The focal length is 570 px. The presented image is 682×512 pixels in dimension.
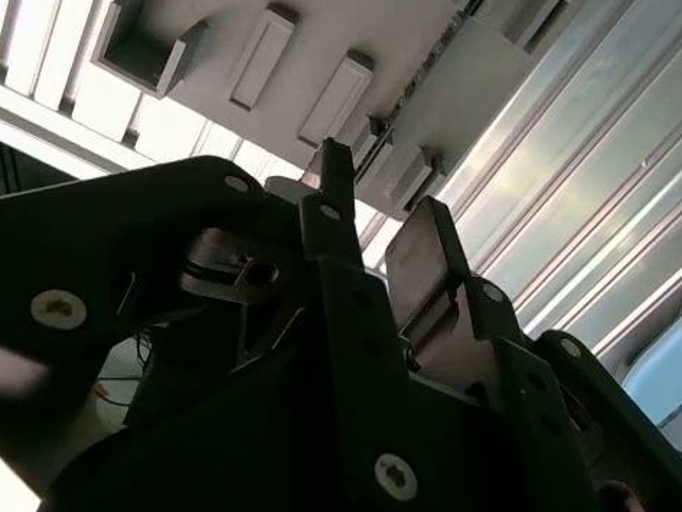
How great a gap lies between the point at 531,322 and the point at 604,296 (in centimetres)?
5.3

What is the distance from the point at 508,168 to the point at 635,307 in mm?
149

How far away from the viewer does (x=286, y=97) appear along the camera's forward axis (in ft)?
1.038

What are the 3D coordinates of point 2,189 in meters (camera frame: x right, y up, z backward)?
(-0.742, 0.145, -1.233)

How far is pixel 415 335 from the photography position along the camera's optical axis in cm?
13.4

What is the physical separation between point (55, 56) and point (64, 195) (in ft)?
0.905

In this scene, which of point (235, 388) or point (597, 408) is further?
point (597, 408)

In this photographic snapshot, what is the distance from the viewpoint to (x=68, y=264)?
0.079 metres

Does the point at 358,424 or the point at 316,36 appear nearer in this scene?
the point at 358,424

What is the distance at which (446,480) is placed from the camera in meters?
0.078

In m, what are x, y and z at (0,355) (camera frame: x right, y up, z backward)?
(-0.039, -0.012, -0.066)

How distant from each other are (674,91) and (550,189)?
0.085 metres

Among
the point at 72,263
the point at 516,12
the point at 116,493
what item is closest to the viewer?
the point at 116,493

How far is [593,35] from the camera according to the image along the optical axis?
0.300m

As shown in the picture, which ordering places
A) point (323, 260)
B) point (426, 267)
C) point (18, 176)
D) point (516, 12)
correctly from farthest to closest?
1. point (18, 176)
2. point (516, 12)
3. point (426, 267)
4. point (323, 260)

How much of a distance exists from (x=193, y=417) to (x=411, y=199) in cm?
27.6

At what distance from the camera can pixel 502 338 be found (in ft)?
0.350

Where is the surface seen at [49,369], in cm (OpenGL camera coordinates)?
(-3.4, -1.3, -6.7)

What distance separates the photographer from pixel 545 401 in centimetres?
9.4

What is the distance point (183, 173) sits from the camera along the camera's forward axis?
0.356 ft

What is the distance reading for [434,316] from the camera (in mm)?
130

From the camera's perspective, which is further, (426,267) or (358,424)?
(426,267)

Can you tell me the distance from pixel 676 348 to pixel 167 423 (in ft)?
1.280
